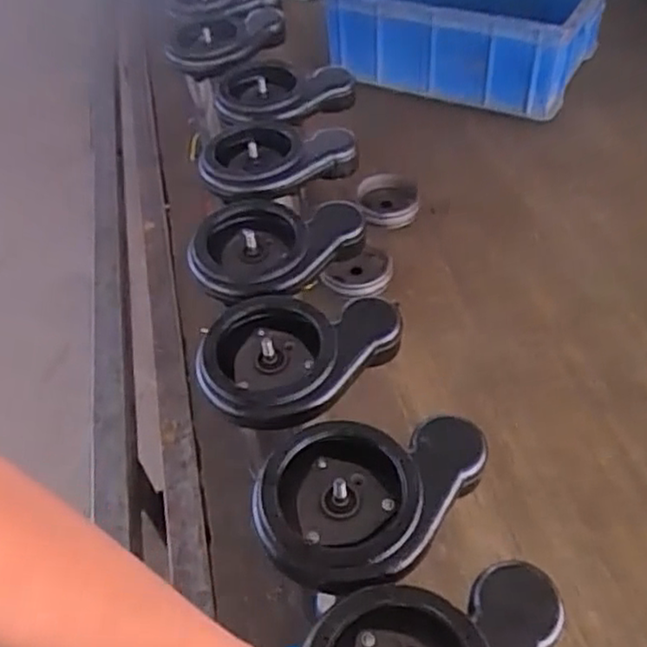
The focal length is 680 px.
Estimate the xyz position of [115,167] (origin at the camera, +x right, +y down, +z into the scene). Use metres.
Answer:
(-0.314, -0.236, 1.024)

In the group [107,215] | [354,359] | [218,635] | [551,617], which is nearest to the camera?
[218,635]

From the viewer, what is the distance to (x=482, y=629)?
0.405 meters

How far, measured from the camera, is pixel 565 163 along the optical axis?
40.43 inches

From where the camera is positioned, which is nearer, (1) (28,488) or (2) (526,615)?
(1) (28,488)

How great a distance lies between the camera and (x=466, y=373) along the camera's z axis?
75.1cm

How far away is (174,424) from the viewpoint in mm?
735

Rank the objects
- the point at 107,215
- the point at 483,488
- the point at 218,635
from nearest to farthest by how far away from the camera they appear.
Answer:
the point at 218,635 → the point at 483,488 → the point at 107,215

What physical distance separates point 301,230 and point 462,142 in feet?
1.587

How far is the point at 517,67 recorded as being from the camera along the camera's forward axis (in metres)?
1.001

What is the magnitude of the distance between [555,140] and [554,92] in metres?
0.075

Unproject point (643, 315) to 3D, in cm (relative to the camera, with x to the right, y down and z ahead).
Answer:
(37.3, -1.0, 79.0)

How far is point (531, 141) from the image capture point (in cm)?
106.2

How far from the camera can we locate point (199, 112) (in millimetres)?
1025

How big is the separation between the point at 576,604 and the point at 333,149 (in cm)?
49.9

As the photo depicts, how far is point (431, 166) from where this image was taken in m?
0.983

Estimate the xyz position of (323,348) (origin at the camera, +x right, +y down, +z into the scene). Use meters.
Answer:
(0.000, 0.020, 0.547)

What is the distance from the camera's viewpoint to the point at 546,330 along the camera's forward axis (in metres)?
0.787

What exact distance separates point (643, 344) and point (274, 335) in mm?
440

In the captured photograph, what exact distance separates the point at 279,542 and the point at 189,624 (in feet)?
0.475

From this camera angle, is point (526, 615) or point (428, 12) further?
point (428, 12)

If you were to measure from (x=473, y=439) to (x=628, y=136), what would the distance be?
0.847m
